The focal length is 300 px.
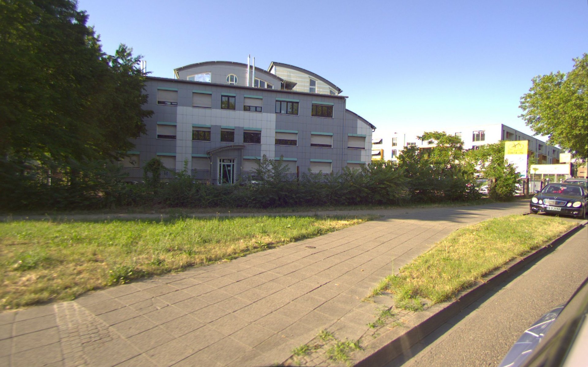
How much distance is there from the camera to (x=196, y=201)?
12.0 m

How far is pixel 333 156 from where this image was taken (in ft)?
117

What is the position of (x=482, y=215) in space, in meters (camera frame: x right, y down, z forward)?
(7.07, 1.25, 11.17)

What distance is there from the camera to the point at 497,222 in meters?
9.25

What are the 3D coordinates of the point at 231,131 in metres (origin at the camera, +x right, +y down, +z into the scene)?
(-7.34, -5.91, 38.04)

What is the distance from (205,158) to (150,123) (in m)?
6.27

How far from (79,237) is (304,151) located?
2992 cm

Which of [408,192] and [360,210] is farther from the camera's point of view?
[408,192]

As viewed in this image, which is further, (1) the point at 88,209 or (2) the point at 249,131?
(2) the point at 249,131

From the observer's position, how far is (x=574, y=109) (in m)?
30.2

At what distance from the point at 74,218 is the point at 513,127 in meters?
79.6

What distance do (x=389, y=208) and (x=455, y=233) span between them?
18.9ft

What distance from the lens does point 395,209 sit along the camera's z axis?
1249 centimetres

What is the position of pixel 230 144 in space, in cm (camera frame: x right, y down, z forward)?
(-639, -371, 3267)

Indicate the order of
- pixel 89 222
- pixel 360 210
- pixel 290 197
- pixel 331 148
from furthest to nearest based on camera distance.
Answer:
pixel 331 148 > pixel 290 197 > pixel 360 210 > pixel 89 222

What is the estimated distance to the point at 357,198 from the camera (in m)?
13.3

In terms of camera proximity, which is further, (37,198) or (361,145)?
(361,145)

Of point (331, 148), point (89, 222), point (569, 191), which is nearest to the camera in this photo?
point (89, 222)

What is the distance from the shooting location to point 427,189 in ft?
49.7

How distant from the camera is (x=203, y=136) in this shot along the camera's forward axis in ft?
106

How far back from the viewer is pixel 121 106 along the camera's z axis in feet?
76.6

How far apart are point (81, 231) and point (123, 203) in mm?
5621

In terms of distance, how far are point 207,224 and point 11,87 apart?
390 inches
